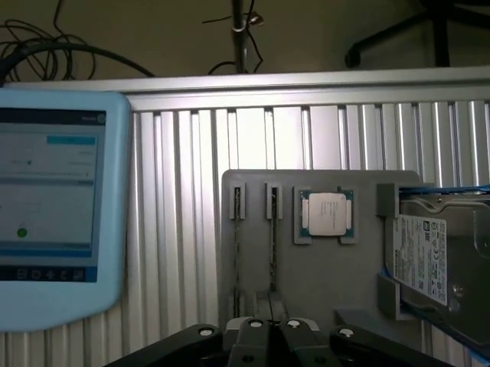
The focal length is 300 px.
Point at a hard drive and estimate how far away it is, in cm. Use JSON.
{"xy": [436, 255], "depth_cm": 22.5}
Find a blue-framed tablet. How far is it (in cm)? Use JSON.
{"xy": [53, 213], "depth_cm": 28.6}
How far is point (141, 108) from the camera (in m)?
0.323
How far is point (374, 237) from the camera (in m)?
0.312
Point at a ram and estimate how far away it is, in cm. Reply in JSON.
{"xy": [271, 245], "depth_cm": 30.5}
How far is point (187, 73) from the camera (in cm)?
120.4
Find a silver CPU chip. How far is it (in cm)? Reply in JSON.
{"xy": [325, 213], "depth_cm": 29.9}
